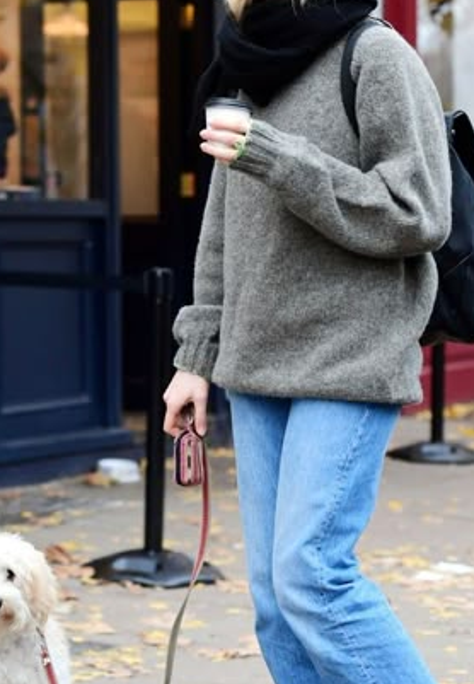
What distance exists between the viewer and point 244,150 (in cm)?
393

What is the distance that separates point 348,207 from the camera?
4.03 meters

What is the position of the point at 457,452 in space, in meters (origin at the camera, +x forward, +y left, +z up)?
(11.22, -1.19, -0.60)

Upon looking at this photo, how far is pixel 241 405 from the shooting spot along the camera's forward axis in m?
4.33

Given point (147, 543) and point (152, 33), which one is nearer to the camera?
point (147, 543)

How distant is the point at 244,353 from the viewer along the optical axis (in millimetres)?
4246

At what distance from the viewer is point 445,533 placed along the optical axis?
901cm

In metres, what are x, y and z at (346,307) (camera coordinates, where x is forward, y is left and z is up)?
(4.16, -0.22, 0.07)

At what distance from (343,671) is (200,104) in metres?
1.22

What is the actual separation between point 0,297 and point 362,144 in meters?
5.96

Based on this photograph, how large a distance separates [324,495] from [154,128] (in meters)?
8.17

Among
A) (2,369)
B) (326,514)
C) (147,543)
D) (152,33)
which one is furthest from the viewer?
(152,33)

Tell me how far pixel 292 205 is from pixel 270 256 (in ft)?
0.76

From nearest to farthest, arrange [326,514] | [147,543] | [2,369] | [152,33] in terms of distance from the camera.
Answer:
1. [326,514]
2. [147,543]
3. [2,369]
4. [152,33]

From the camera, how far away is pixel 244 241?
168 inches

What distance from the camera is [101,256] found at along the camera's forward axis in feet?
35.0

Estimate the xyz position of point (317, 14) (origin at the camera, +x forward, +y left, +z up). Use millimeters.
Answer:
(4148, -161, 650)

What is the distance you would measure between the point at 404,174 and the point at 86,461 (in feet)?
21.4

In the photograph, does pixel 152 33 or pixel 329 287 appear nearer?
pixel 329 287

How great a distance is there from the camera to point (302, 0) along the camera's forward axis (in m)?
4.15

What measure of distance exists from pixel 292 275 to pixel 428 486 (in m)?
6.24

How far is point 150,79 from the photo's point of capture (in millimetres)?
12072

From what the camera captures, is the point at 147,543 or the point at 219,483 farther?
the point at 219,483
